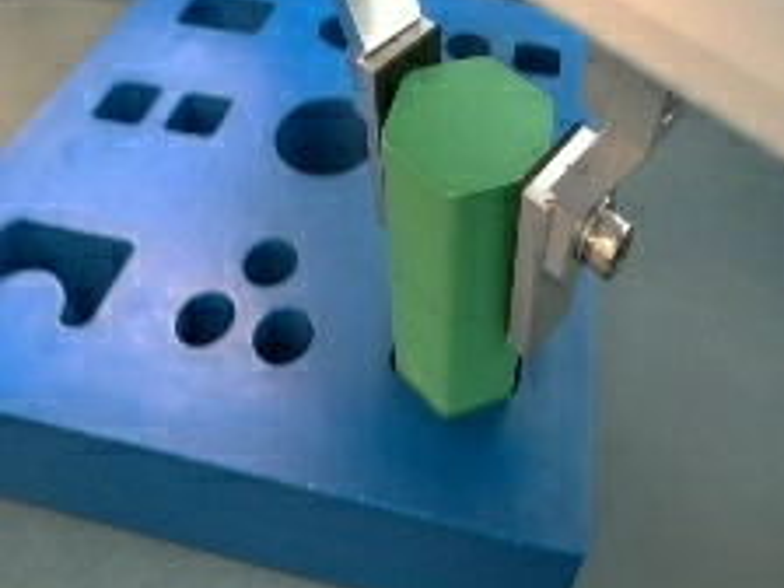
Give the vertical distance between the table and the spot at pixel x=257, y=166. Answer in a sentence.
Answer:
Relative to the table, the height of the spot at pixel x=257, y=166 is 5.0 centimeters.
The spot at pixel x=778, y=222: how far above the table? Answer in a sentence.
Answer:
Relative to the table, the height of the spot at pixel x=778, y=222 is 0.0 centimeters.
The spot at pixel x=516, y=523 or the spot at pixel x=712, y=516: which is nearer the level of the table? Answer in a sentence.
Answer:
Of the spot at pixel x=516, y=523 and the spot at pixel x=712, y=516, the spot at pixel x=712, y=516 is lower.
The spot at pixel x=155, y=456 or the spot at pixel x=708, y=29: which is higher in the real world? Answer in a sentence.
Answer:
The one that's higher is the spot at pixel x=708, y=29.
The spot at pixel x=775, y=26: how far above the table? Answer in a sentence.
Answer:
The spot at pixel x=775, y=26 is 15.5 centimeters above the table.
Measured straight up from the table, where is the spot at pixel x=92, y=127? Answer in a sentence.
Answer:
The spot at pixel x=92, y=127 is 5.0 centimeters above the table.
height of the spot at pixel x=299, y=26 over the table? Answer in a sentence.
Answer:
The spot at pixel x=299, y=26 is 5.2 centimeters above the table.
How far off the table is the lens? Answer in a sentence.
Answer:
The lens's height over the table is 18.4 centimeters.
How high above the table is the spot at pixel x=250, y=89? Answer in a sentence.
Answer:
Measured up from the table, the spot at pixel x=250, y=89 is at 5.1 centimeters.
